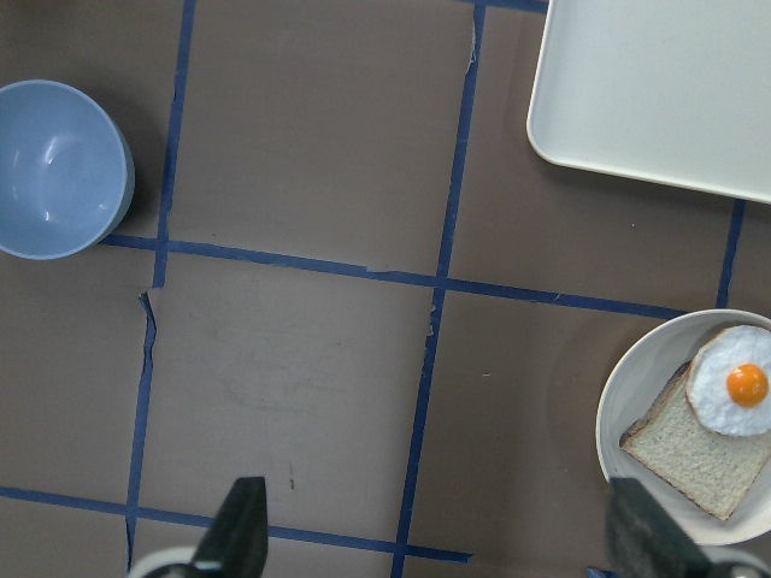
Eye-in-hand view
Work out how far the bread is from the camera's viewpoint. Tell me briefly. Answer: Estimated at 46.8 cm.
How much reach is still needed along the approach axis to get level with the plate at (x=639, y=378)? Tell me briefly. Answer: That'd be 31.1 cm.
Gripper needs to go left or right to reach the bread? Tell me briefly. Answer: Right!
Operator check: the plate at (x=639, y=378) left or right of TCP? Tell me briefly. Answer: Right.
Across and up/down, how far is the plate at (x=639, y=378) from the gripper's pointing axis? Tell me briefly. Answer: Shift 19.7 cm right and 5.2 cm down.
